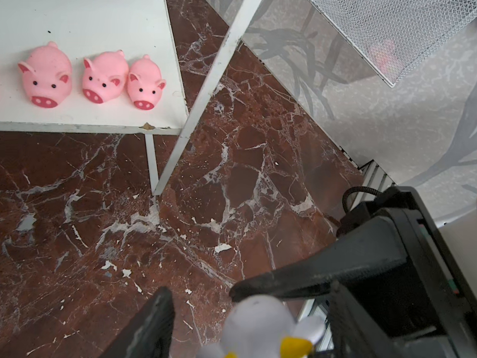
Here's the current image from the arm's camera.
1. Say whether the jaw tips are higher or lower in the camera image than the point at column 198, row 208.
lower
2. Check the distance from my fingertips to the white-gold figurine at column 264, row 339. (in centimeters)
1.5 centimeters
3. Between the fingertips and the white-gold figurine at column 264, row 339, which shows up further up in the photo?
the fingertips
